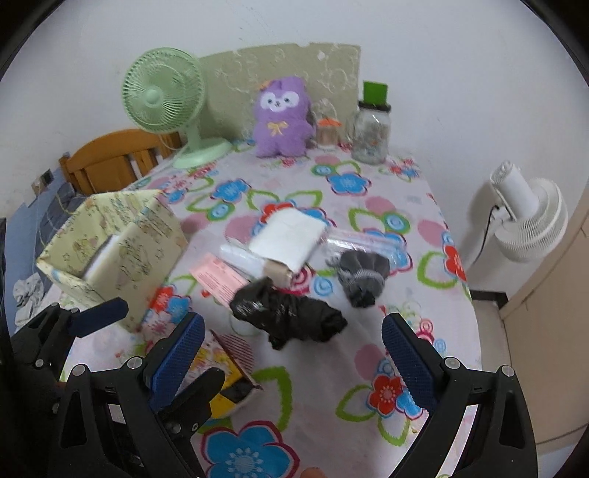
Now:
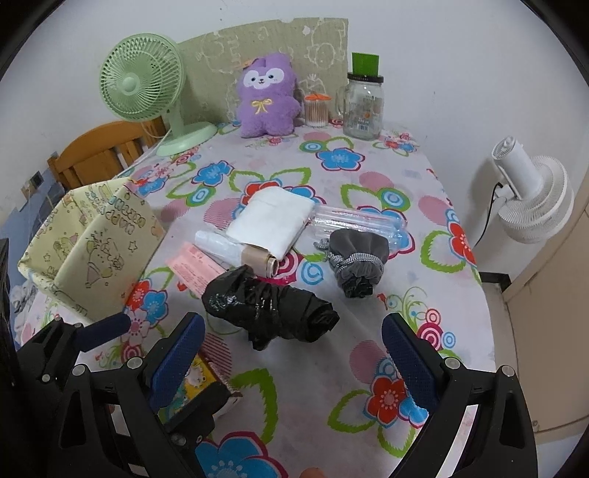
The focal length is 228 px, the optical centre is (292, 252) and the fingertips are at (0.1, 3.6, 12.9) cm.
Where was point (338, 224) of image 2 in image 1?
[347, 244]
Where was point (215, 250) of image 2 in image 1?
[238, 263]
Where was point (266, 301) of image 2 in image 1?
[286, 308]
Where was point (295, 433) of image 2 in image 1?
[306, 422]
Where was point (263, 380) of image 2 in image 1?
[280, 376]
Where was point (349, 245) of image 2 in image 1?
[357, 263]
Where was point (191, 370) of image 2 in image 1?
[219, 365]
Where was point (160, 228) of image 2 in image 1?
[183, 238]
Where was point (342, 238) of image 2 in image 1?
[350, 257]
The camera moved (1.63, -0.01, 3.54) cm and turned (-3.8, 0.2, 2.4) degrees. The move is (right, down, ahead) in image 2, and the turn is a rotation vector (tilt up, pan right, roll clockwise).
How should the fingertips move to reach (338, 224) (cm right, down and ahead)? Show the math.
Match in image 1: (347, 244)
Lens distortion: small
Corrected for the turn = (347, 244) rotated by (3.8, -0.2, -2.4) degrees = (346, 227)
Disparity in x = 346 − 338 = 8 px, too small to triangulate
Depth ≈ 23.1 cm
Right of the camera = (x − centre x) × depth / focal length = (338 − 292) × 23.1 / 228 = 4.7 cm
Down from the camera = (y − centre y) × depth / focal length = (224 − 252) × 23.1 / 228 = -2.8 cm
From the fingertips = (right, down, depth) − fingertips = (4.7, -2.8, 23.1) − (0.1, 3.6, 12.9) = (4.6, -6.4, 10.2) cm
Is that point where the fingertips would close? no
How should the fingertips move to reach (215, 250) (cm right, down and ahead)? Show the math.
Match in image 1: (238, 263)
Lens distortion: too large to triangulate
Depth ≈ 22.9 cm
Right of the camera ≈ -8.1 cm
Down from the camera ≈ -0.2 cm
From the fingertips = (right, down, depth) − fingertips = (-8.1, -0.2, 22.9) − (0.1, 3.6, 12.9) = (-8.2, -3.8, 10.0) cm
Is that point where the fingertips would close? no
